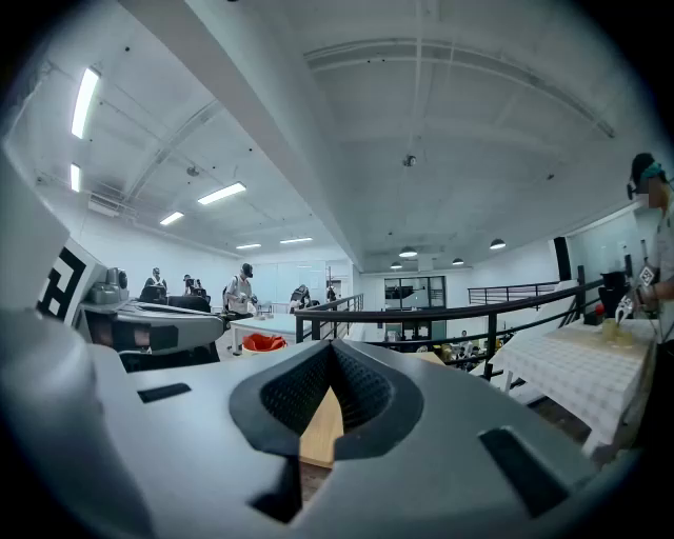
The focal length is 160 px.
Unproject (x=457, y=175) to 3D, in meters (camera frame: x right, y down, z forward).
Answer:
(2.598, -1.883, 2.564)

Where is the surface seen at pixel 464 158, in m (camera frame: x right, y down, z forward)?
(2.458, -1.997, 2.127)

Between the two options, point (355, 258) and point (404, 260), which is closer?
point (355, 258)

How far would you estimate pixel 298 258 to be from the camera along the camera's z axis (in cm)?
599.9

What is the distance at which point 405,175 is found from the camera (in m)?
2.844

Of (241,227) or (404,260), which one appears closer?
(241,227)

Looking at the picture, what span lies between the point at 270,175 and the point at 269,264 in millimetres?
3749

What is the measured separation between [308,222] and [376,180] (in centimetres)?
308.6

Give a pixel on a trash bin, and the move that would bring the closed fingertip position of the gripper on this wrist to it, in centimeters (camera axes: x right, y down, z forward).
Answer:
[263, 342], offset (-31.2, 30.4, 55.5)

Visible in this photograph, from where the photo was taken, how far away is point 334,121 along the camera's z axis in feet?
6.076

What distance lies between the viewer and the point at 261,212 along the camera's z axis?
4685mm

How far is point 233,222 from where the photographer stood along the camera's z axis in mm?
5216

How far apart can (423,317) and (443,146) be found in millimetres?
2901

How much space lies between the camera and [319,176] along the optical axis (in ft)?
5.199

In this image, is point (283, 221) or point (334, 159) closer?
point (334, 159)

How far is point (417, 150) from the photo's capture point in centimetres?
221.8

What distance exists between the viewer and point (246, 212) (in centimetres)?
460.1

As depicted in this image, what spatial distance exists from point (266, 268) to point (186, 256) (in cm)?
297.2
